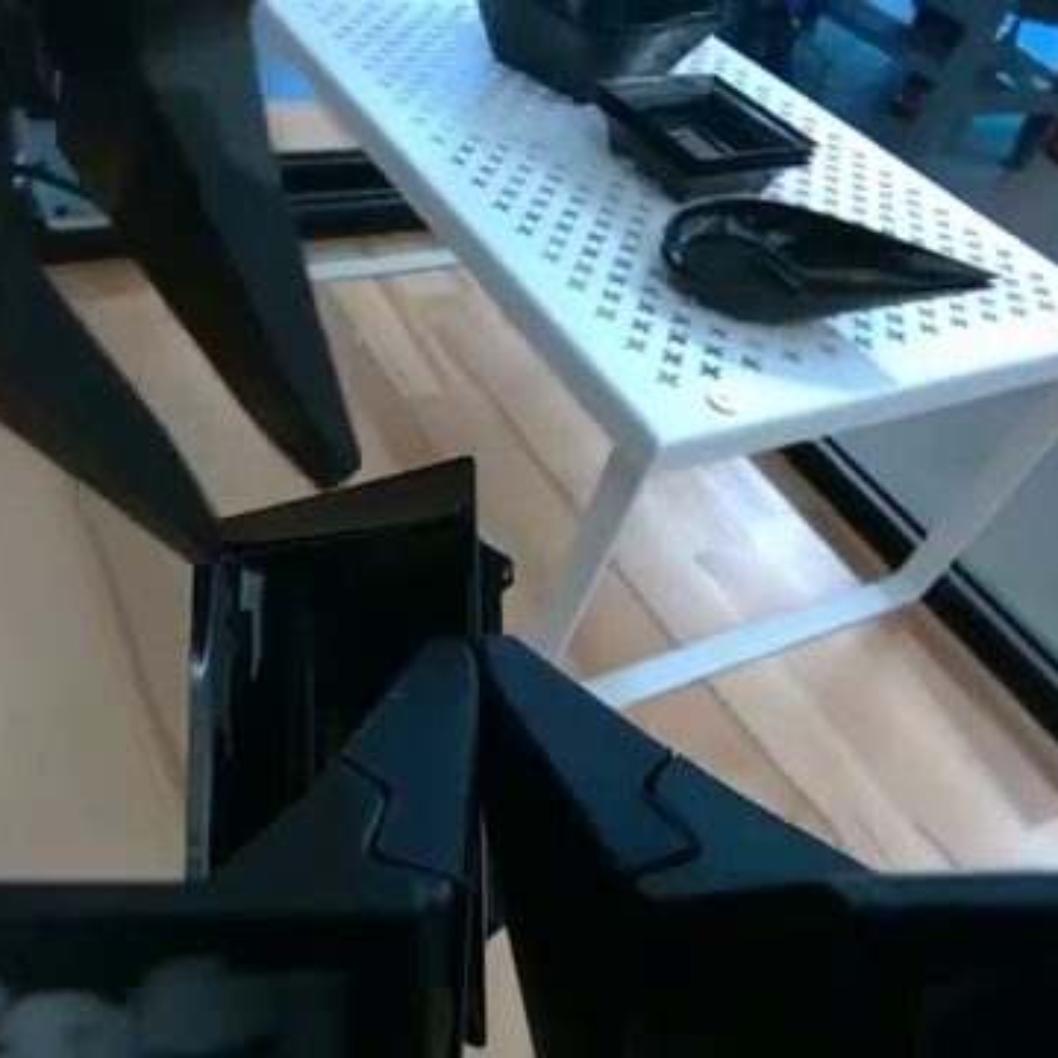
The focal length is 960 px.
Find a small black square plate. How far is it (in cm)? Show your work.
Position in the image: (692, 160)
Edge pixels: (609, 138), (803, 138)
Apparent span = 803 − 609 = 194 px
True span ≈ 7.2 cm
Distance from the camera = focal length × true span / apparent span = 960 × 7.2 / 194 = 35.6 cm
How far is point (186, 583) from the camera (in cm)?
38.6
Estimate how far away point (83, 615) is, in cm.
36.8
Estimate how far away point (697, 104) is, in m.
0.379
